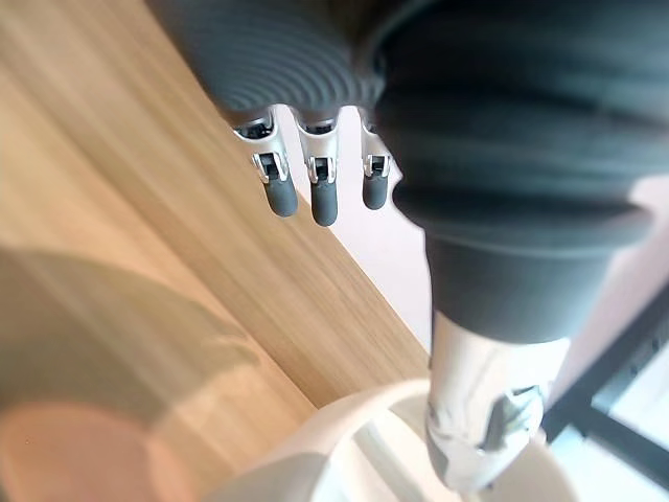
does the spot at (407, 454) exceed 7 centimeters in distance from the camera
Yes.
Tell me how far into the scene the spot at (308, 84) sits, measured from the camera. In cm, please. No need to be exact.
7 centimeters.
Where along the depth axis is the spot at (72, 389), counting from the camera, in cm? No need to be exact.
12 centimeters.
Could you estimate how far the spot at (204, 271) is from the camera, in cm? No need to be exact.
14 centimeters.
